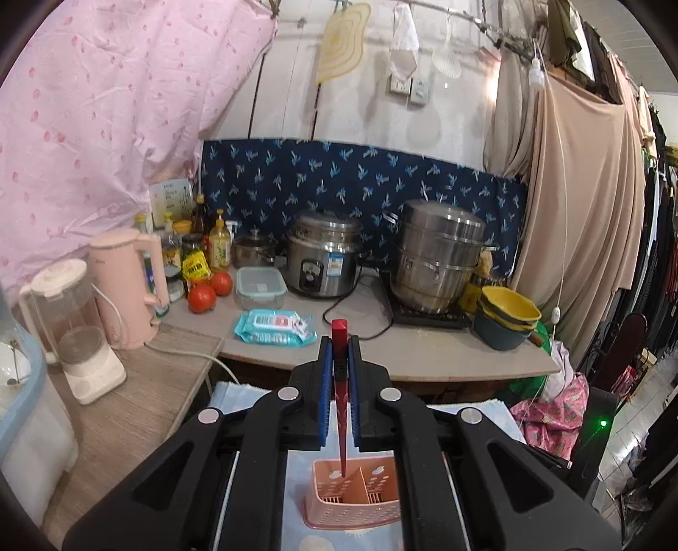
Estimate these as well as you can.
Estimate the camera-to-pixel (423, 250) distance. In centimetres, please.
71.3cm.
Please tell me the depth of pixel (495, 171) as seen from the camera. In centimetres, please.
99.4cm.
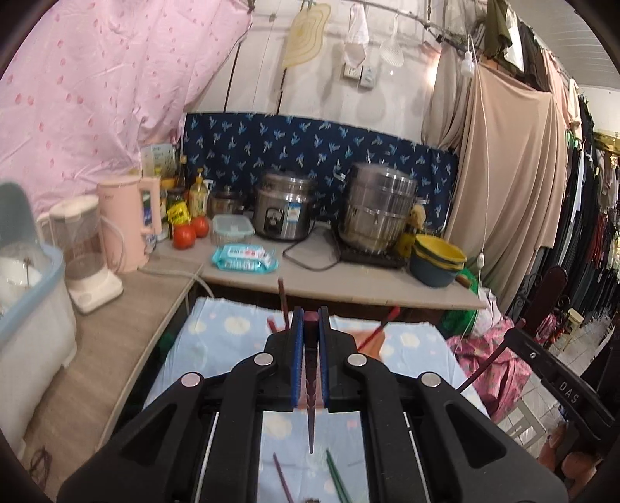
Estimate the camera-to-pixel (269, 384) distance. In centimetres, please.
6.8cm.
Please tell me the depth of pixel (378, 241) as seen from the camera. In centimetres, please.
86.5cm.
